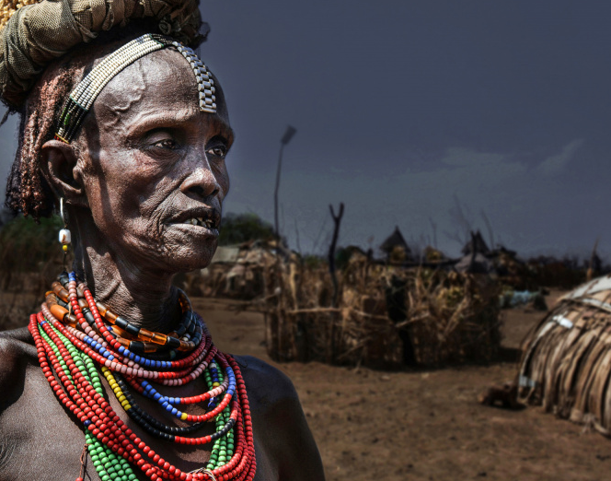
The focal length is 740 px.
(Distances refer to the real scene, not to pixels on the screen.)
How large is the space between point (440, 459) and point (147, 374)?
756cm

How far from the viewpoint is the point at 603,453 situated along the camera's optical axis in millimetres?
8519

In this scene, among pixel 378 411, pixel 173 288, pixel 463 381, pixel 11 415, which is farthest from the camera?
pixel 463 381

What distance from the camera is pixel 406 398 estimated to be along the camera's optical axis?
38.2 ft

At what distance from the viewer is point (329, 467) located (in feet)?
28.5

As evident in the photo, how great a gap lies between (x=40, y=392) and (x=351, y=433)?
849 cm

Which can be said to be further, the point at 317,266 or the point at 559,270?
the point at 559,270

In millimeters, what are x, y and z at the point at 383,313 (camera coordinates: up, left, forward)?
(-1364, -1460, 13897)

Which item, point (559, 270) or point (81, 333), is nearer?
point (81, 333)

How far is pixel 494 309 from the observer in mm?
14791

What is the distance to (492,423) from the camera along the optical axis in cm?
1000

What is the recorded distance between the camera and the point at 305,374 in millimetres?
13339

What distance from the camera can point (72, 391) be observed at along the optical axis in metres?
1.80

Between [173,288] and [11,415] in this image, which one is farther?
[173,288]

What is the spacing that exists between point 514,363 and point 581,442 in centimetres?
545

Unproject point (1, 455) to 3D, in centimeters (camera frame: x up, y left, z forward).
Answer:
(-46, 66, 170)

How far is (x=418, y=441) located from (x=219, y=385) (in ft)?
26.1

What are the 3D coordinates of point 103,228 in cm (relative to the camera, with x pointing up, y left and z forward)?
(3, 51, 192)

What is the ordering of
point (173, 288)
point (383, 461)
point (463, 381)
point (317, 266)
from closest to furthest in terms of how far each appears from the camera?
point (173, 288), point (383, 461), point (463, 381), point (317, 266)

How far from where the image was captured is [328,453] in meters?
9.16

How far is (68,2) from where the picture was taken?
1.90 meters

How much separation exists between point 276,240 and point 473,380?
20.0 feet

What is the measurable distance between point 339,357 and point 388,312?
127 cm
